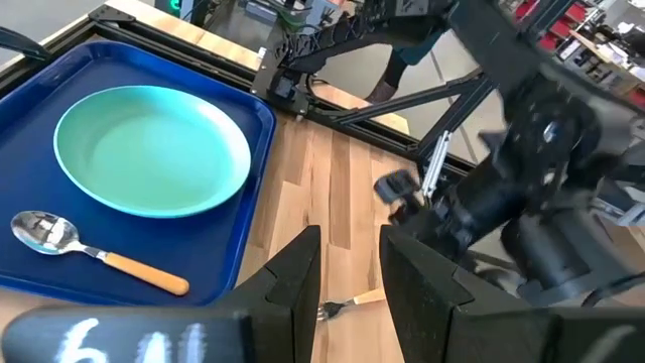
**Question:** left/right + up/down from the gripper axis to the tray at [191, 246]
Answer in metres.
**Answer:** 0.187 metres to the left, 0.169 metres down

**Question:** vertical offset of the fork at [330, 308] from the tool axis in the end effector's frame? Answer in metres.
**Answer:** 0.266 metres down

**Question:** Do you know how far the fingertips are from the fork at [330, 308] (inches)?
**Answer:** 15.1 inches

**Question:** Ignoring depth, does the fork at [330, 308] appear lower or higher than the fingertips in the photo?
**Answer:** lower

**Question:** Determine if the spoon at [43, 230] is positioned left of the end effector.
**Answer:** yes

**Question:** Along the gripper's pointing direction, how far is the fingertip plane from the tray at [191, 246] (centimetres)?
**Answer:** 28.0 centimetres

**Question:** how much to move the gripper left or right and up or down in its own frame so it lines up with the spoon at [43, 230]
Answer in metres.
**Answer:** 0.321 metres to the left, 0.114 metres down

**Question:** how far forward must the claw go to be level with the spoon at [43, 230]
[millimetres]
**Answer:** 220 millimetres

